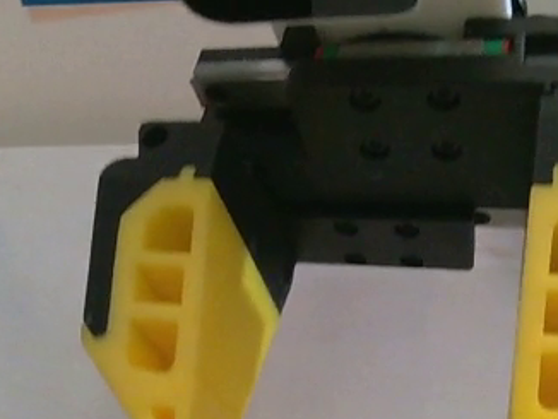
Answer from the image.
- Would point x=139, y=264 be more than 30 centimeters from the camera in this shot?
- no
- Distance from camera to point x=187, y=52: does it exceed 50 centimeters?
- yes
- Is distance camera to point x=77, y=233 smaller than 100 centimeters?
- yes
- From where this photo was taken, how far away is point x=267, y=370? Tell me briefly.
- The camera is separated from point x=267, y=370 by 39.6 centimeters.
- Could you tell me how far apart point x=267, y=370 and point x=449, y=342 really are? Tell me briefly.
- The Euclidean distance from point x=267, y=370 to point x=449, y=342 measures 11.2 centimeters.
